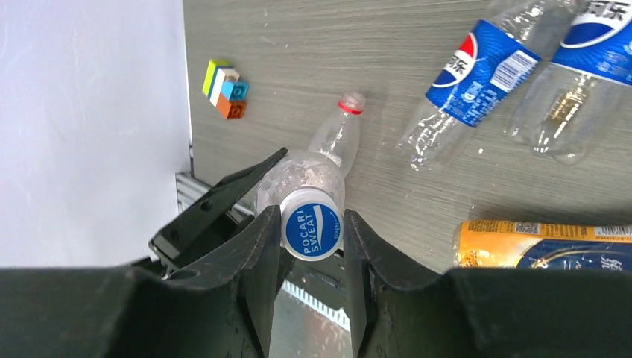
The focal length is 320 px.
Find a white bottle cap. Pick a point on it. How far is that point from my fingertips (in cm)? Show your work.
Where the fingertips would meet: at (311, 216), depth ≈ 14.9 cm
White bottle cap: at (312, 225), depth ≈ 14.3 cm
Ahead = object depth − fingertip depth = 14.3 − 14.9 = -0.6 cm
Right of the fingertips ≈ 0.1 cm
Down from the fingertips ≈ 0.3 cm
Distance = √(ahead² + right² + down²) = √((-0.6)² + 0.1² + 0.3²) = 0.7 cm
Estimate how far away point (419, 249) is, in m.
0.41
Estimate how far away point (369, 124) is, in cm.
41.4
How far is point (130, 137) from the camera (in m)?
0.69
